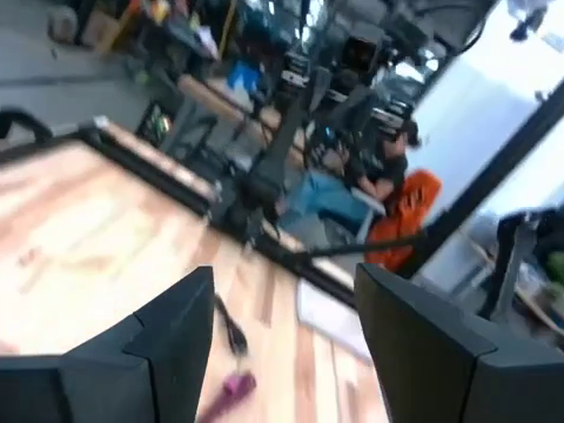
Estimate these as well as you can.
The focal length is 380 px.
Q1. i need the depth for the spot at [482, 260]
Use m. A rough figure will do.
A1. 4.2 m

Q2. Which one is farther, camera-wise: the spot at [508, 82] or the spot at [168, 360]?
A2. the spot at [508, 82]

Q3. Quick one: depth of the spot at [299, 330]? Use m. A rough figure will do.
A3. 0.7 m

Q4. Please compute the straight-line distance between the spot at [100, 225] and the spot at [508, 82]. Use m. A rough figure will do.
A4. 4.5 m

